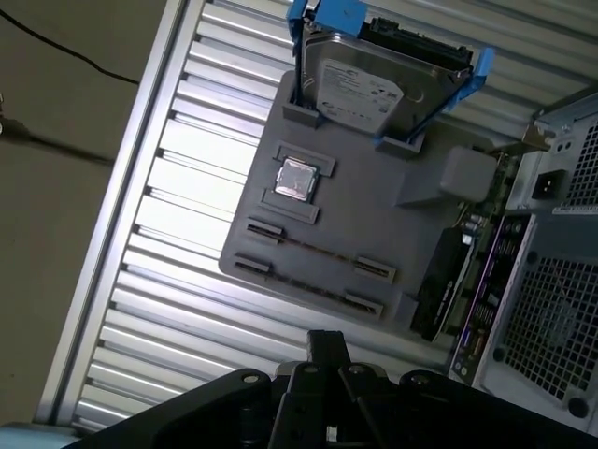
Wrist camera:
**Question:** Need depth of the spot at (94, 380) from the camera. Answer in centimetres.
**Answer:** 37

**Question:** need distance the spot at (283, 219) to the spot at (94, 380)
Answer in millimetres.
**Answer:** 250

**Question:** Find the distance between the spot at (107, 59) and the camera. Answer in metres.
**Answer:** 1.02

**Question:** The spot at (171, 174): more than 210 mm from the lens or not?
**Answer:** Yes.

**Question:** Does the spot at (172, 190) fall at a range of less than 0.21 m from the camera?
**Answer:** No.

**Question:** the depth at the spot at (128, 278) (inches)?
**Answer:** 14

